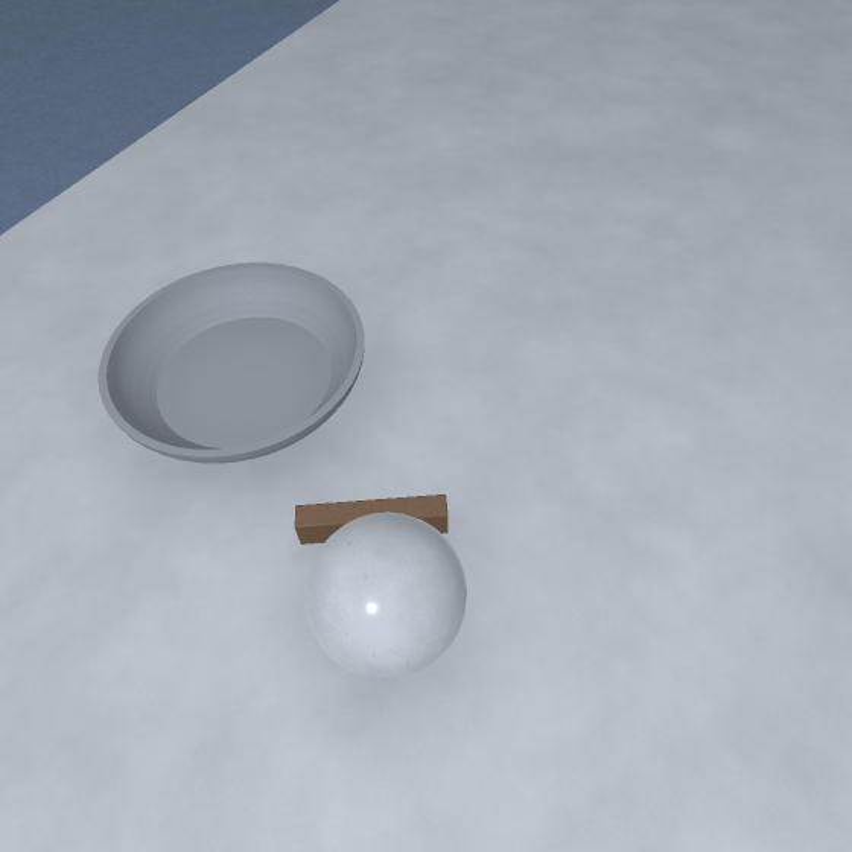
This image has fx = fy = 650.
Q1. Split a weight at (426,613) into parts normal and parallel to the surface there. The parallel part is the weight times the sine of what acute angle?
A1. 48°.

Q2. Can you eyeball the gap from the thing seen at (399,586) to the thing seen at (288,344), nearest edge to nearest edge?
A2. 6.5 cm.

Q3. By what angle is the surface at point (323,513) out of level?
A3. 0°.

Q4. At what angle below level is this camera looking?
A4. 54°.

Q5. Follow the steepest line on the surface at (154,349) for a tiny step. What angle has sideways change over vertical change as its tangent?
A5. 46°.

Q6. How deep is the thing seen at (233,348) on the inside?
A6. 2.5 cm.

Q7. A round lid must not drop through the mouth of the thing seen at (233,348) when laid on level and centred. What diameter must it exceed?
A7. 13.7 cm.

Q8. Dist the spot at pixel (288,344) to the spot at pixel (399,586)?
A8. 20.5 cm.

